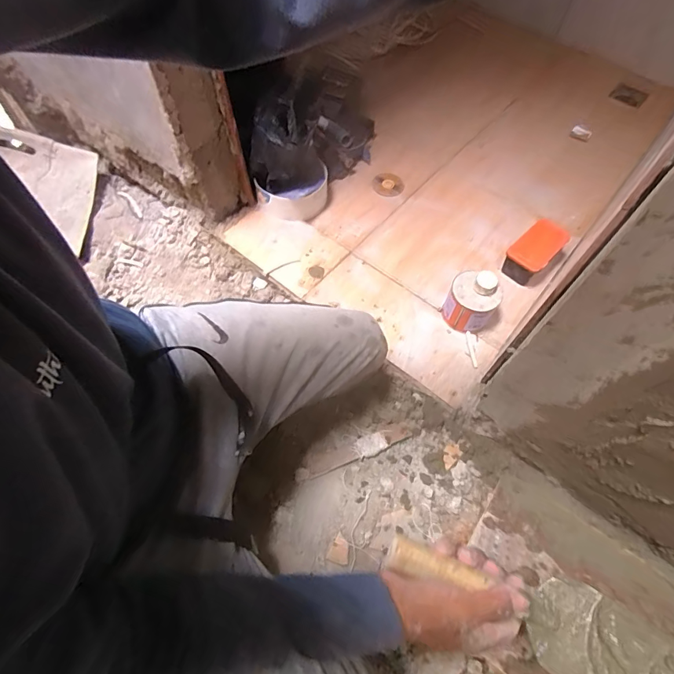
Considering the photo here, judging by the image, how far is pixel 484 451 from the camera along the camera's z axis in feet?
2.513

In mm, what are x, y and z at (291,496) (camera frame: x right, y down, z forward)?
(-80, 280, 728)

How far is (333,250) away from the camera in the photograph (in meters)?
1.002

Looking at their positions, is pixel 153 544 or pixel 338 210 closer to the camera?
pixel 153 544

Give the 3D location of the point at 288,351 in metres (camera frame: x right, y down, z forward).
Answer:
(-0.071, 0.022, 0.606)

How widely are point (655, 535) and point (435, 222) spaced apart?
75.0 centimetres

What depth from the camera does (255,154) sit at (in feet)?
3.029

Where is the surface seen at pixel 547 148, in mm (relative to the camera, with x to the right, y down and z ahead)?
(629, -564, 1240)

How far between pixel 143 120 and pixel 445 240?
705 millimetres

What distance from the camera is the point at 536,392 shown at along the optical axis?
1.887 ft

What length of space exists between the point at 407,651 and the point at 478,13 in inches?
80.29

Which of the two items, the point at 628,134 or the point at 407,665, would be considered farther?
the point at 628,134

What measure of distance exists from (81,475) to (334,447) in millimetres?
556

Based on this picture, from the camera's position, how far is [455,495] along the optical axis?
722 mm

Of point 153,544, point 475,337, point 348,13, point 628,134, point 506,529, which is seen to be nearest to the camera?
point 348,13

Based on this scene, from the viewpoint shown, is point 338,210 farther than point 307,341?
Yes

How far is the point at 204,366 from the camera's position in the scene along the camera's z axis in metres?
0.543

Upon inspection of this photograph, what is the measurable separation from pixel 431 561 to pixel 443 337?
0.555m

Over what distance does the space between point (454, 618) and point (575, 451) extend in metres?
0.362

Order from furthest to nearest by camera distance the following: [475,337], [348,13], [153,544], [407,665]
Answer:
[475,337], [407,665], [153,544], [348,13]

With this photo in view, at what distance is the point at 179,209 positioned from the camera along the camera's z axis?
3.523 feet

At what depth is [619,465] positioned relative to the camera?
0.558 m

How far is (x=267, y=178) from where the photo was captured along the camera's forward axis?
0.987 metres
